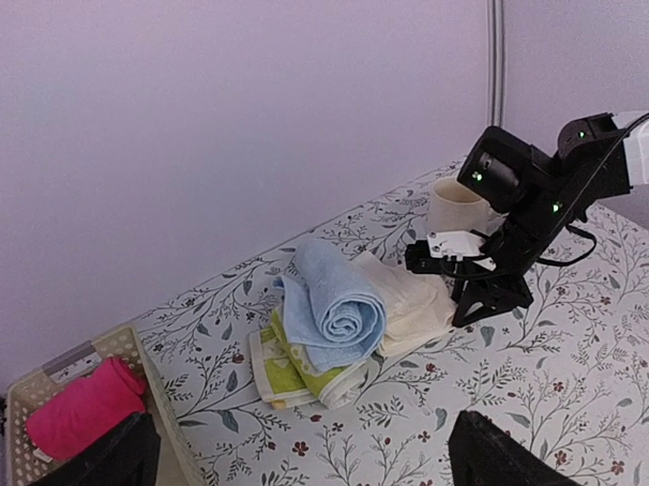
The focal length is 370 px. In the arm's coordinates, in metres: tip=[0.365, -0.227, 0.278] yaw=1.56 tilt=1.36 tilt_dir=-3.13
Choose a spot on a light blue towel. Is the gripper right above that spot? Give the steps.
Light blue towel: at (333, 301)
Where the gripper would land: below the picture
Offset right in the picture ~ 0.008 m
Offset up in the picture ~ 0.212 m
Picture right, in the arm's axes = (cos(yaw), sin(yaw)) = (cos(1.56), sin(1.56)) = (0.011, 1.000)
Picture up, in the arm's axes = (-sin(yaw), cos(yaw)) = (-1.000, 0.011)
Move = offset right * picture right + offset up * picture up = 0.008 * (0.011, 1.000) + 0.212 * (-1.000, 0.011) = (-0.212, 0.010) m
Target = tip + move = (0.365, -0.227) + (-0.212, 0.010) = (0.153, -0.217) m
Distance to move = sqrt((-0.212)**2 + 0.010**2) = 0.212 m
Lined up (within 0.02 m)? 0.212 >= 0.02, so no
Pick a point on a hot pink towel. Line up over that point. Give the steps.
Hot pink towel: at (76, 407)
Where the gripper would land: below the picture
Offset right in the picture ~ -0.296 m
Offset up in the picture ~ 0.118 m
Picture right, in the arm's axes = (cos(yaw), sin(yaw)) = (cos(1.56), sin(1.56)) = (0.011, 1.000)
Picture up, in the arm's axes = (-sin(yaw), cos(yaw)) = (-1.000, 0.011)
Move = offset right * picture right + offset up * picture up = -0.296 * (0.011, 1.000) + 0.118 * (-1.000, 0.011) = (-0.121, -0.295) m
Target = tip + move = (0.365, -0.227) + (-0.121, -0.295) = (0.244, -0.522) m
Distance to move = sqrt((-0.121)**2 + (-0.295)**2) = 0.319 m
Lined up to begin with (within 0.02 m)? 0.319 >= 0.02, so no
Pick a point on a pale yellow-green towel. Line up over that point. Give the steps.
Pale yellow-green towel: at (297, 375)
Where the gripper would land: below the picture
Offset right in the picture ~ -0.042 m
Offset up in the picture ~ 0.190 m
Picture right, in the arm's axes = (cos(yaw), sin(yaw)) = (cos(1.56), sin(1.56)) = (0.011, 1.000)
Picture up, in the arm's axes = (-sin(yaw), cos(yaw)) = (-1.000, 0.011)
Move = offset right * picture right + offset up * picture up = -0.042 * (0.011, 1.000) + 0.190 * (-1.000, 0.011) = (-0.190, -0.040) m
Target = tip + move = (0.365, -0.227) + (-0.190, -0.040) = (0.175, -0.267) m
Distance to move = sqrt((-0.190)**2 + (-0.040)**2) = 0.194 m
Lined up to begin with (within 0.02 m)? 0.194 >= 0.02, so no
